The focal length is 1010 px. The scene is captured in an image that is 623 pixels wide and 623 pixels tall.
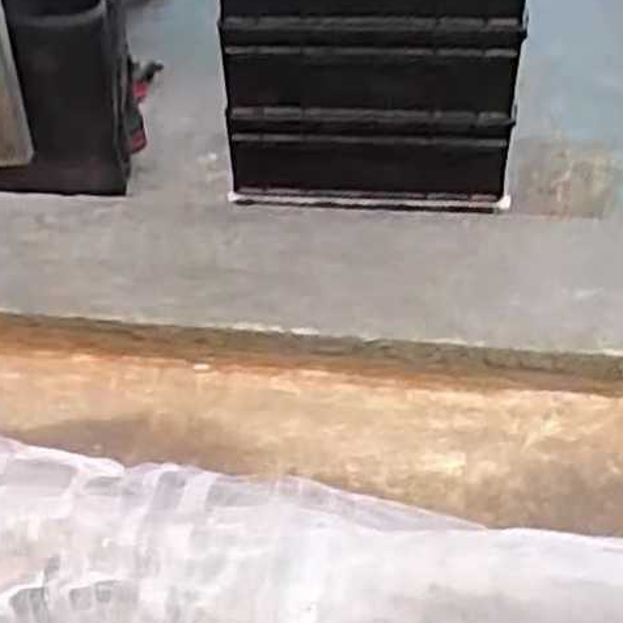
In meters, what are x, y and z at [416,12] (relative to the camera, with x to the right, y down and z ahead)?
(0.107, -0.304, 1.055)

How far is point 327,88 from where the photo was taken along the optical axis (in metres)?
1.133

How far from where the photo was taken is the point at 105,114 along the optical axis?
136.1 cm

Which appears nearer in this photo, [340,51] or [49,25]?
[340,51]

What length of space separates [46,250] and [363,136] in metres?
0.382

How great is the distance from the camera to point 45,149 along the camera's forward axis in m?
1.479

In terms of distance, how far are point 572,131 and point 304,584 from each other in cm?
117.0

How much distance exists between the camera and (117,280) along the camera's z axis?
3.210 ft

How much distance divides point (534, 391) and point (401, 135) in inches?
15.27

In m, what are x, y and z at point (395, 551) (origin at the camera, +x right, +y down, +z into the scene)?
(0.047, 0.135, 0.563)

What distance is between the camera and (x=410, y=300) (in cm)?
94.5

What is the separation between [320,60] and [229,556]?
0.684 m

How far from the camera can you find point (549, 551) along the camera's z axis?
57.5 centimetres

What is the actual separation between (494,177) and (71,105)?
0.588m

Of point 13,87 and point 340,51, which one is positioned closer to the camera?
point 340,51

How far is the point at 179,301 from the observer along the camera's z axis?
0.949 m

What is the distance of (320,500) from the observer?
623 mm

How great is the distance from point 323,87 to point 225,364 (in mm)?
365

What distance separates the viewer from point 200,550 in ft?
1.849

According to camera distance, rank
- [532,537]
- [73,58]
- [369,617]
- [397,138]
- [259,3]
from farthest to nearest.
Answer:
[73,58] > [397,138] > [259,3] > [532,537] > [369,617]

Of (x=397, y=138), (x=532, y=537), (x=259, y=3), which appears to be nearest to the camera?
(x=532, y=537)

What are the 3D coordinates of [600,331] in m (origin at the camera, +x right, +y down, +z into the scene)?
(0.253, 0.018, 0.900)

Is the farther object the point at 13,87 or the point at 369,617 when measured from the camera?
the point at 13,87
